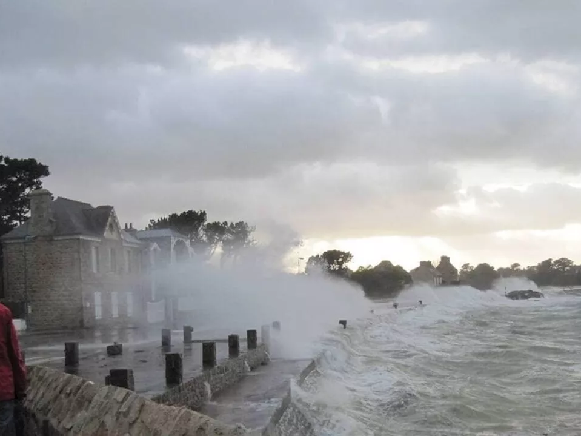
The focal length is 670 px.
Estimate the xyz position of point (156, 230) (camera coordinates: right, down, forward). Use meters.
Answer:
(-9.58, 0.91, 48.18)

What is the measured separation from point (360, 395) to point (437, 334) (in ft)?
59.2

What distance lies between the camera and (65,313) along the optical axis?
30.8 metres

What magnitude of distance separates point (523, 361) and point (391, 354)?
4437mm

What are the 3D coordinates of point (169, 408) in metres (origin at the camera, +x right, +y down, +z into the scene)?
(-0.89, 1.40, 4.94)

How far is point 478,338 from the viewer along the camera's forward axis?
2910 cm

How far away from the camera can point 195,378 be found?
1163cm

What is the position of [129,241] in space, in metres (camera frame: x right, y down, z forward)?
(-9.19, 1.35, 38.59)

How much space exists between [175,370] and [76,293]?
2148 cm

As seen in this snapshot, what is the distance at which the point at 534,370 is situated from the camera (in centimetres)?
1873

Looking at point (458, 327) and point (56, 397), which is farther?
point (458, 327)

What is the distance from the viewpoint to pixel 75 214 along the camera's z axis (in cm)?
3327

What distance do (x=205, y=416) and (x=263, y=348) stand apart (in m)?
13.3

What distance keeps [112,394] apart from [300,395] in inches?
286

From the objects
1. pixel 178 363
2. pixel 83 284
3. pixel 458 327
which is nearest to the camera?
pixel 178 363

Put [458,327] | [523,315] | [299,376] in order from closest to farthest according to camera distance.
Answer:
[299,376]
[458,327]
[523,315]

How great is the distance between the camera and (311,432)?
10870 millimetres

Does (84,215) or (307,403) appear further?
(84,215)

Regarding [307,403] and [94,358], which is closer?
[307,403]

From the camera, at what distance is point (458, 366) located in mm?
19730

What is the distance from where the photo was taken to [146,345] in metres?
19.0

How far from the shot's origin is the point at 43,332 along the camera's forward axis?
27.6 meters

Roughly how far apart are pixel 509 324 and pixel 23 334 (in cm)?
2640
